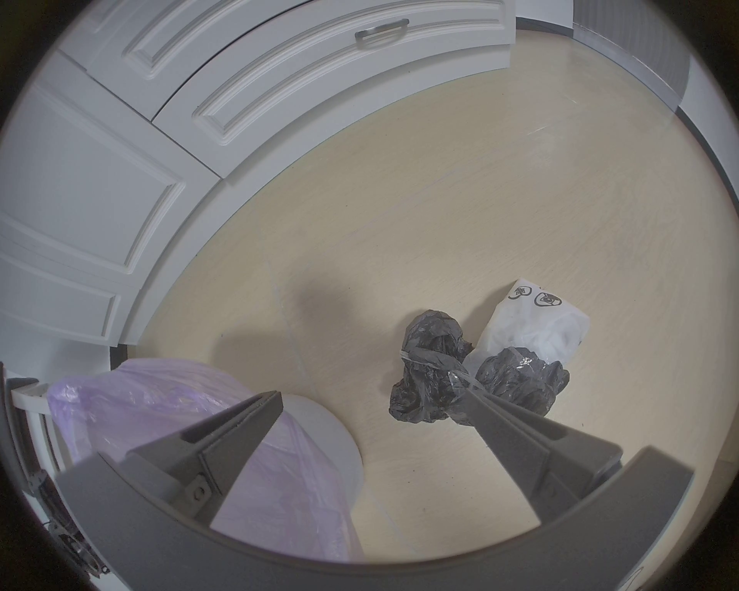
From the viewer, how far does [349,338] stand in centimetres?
24.7

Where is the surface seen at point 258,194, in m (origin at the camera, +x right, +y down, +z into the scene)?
(-0.247, -0.226, 0.381)

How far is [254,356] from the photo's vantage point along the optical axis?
28.5cm

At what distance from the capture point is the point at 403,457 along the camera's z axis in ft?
0.635

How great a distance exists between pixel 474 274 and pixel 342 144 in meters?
0.350

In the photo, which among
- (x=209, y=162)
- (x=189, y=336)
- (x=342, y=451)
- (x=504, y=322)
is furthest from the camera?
(x=189, y=336)

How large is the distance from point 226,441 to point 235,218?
1.596ft

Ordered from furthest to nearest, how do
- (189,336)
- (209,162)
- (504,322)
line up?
(189,336), (209,162), (504,322)

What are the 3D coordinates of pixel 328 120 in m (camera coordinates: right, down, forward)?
(-0.081, -0.353, 0.316)

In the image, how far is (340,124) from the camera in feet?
1.102

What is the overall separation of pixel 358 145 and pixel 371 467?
1.683 feet

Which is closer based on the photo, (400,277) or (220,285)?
(400,277)

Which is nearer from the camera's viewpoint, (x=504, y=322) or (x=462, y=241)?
(x=504, y=322)

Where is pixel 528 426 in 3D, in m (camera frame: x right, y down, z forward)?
(0.054, 0.044, 0.049)

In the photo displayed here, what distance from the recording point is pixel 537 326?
127mm

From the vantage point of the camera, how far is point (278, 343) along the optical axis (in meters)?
0.278

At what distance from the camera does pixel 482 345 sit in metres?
0.158

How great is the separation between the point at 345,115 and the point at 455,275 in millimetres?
390

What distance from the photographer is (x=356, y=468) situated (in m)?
0.204

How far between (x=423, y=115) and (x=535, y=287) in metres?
0.381

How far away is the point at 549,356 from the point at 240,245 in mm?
488

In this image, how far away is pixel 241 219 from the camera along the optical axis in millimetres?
378

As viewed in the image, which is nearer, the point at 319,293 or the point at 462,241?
the point at 462,241
